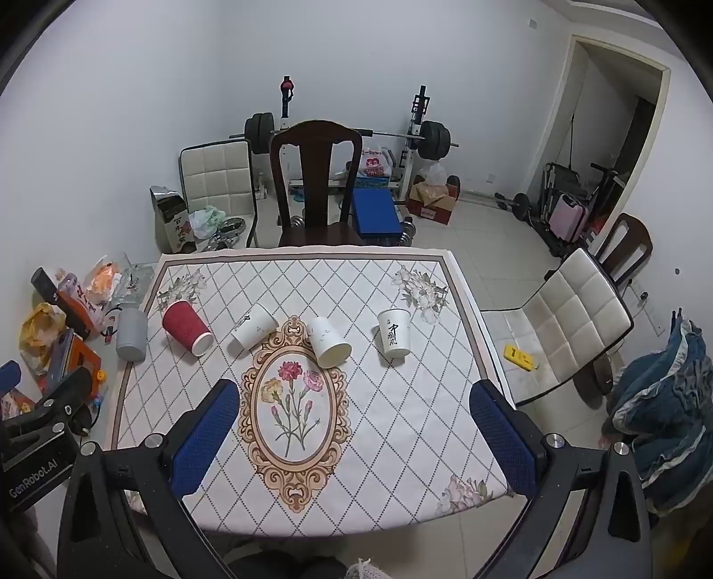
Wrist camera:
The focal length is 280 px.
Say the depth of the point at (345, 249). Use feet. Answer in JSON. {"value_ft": 2.6}
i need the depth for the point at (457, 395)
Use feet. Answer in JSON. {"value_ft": 1.8}
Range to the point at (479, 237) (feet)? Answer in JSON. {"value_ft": 7.2}
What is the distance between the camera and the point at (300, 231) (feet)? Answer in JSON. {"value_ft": 4.4}
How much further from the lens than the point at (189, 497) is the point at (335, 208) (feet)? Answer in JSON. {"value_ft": 5.6}
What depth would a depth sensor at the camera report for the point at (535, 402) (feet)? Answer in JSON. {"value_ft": 4.1}
